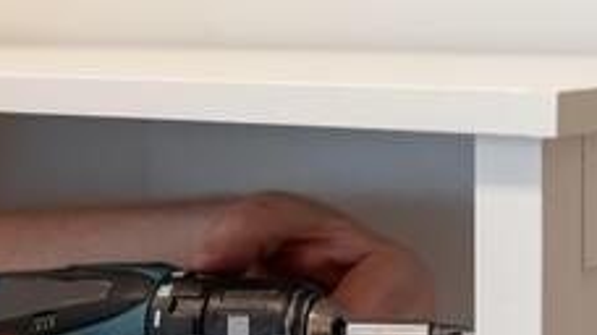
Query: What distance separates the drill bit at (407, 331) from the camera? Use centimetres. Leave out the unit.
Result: 107.7
